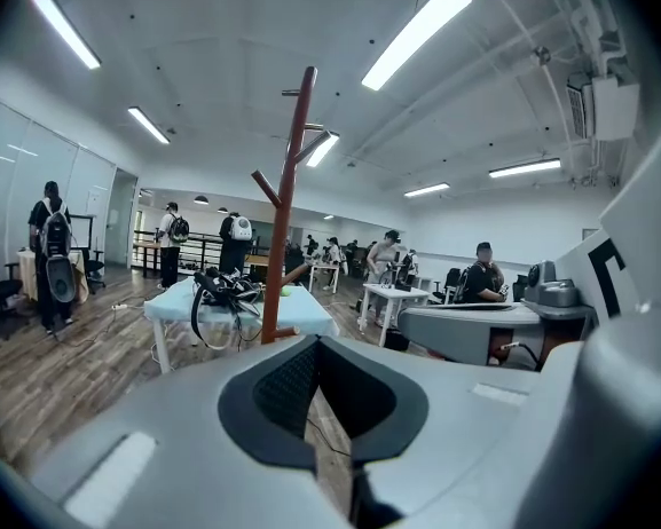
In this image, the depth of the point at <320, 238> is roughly 551.3cm.
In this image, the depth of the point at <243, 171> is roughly 353.7cm.
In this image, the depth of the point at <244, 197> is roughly 372.3cm.
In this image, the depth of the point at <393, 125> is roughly 243.3cm.
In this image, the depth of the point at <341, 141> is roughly 327.1cm.
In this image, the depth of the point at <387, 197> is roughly 505.7cm.
